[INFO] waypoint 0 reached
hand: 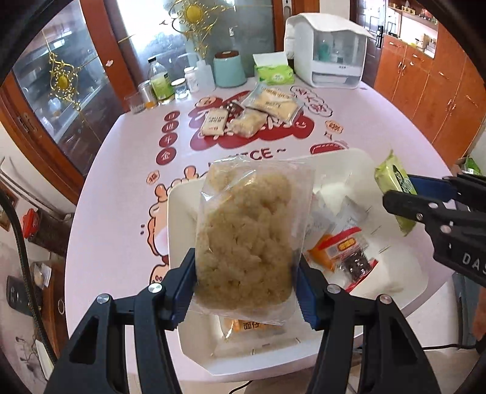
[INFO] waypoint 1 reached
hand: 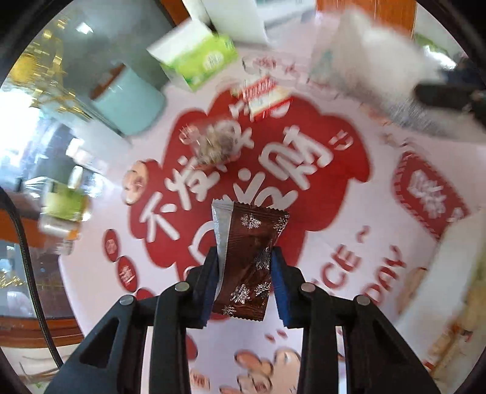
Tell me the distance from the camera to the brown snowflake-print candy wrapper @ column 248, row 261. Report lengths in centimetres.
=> Roughly 11.1 cm
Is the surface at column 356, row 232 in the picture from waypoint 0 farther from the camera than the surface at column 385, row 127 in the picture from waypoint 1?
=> Yes
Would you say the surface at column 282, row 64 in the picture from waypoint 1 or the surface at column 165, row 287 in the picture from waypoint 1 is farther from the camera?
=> The surface at column 282, row 64 in the picture from waypoint 1
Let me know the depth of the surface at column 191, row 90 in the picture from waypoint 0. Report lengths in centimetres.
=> Roughly 58.5 cm
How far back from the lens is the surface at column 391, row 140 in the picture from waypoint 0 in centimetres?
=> Roughly 37.7 cm
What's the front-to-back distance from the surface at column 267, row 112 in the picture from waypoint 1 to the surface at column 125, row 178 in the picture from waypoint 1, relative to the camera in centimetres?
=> Roughly 5.1 cm
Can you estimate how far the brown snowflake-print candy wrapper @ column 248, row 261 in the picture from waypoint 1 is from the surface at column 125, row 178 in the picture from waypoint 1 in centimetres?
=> Roughly 29.4 cm
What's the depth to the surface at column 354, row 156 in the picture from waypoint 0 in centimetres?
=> Roughly 25.8 cm
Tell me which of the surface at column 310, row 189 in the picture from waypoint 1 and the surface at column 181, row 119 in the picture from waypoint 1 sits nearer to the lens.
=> The surface at column 310, row 189 in the picture from waypoint 1
